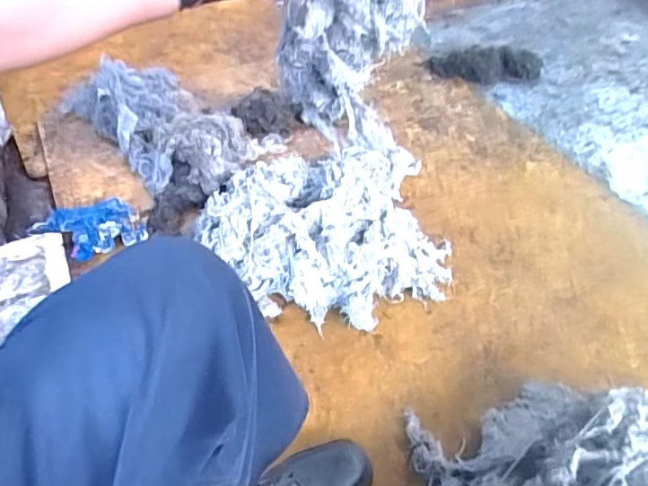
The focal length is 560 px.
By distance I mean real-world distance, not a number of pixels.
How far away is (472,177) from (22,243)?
905 mm

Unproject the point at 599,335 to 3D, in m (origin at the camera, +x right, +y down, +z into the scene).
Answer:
(0.446, 0.150, 0.901)

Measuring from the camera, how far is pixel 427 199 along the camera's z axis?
3.711 feet

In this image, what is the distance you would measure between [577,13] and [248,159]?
1.037 m

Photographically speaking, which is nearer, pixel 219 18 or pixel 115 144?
pixel 115 144

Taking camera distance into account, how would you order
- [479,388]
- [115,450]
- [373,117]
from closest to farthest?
1. [115,450]
2. [373,117]
3. [479,388]

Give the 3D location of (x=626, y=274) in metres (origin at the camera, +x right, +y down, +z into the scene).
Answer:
(0.528, 0.056, 0.973)

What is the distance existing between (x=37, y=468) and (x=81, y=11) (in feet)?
0.929

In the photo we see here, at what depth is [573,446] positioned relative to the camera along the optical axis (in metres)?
0.638

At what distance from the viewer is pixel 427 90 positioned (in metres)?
1.365

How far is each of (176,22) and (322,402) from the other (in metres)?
1.231

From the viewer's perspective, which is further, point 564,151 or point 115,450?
point 564,151

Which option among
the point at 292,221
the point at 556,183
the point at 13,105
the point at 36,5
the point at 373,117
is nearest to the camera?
the point at 36,5

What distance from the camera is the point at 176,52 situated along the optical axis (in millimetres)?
1540

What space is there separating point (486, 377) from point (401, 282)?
0.655 ft

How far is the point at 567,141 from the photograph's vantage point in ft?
3.941

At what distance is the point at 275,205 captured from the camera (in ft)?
3.358

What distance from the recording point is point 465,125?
1269 mm

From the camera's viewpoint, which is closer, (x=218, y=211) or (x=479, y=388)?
(x=479, y=388)

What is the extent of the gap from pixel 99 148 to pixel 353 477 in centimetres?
93.3

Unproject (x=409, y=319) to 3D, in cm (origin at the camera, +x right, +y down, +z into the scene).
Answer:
(14.5, 13.0, 94.3)

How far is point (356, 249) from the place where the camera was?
36.43 inches

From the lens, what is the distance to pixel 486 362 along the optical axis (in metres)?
0.887
